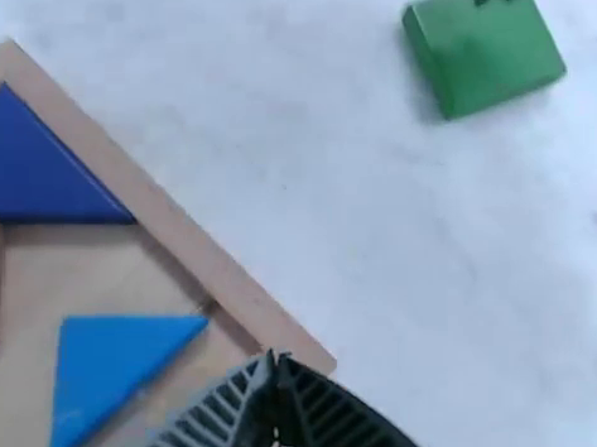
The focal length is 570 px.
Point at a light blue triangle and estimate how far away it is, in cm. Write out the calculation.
Location: (110, 360)
Opposite edges: (63, 319), (131, 394)
Apparent size = √((131 − 63)² + (394 − 319)²) = 101 px
Real size ≈ 2.4 cm
Distance from the camera = focal length × real size / apparent size = 570 × 2.4 / 101 = 13.5 cm
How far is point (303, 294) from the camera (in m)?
0.150
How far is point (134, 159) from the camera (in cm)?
15.3
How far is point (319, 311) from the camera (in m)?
0.150
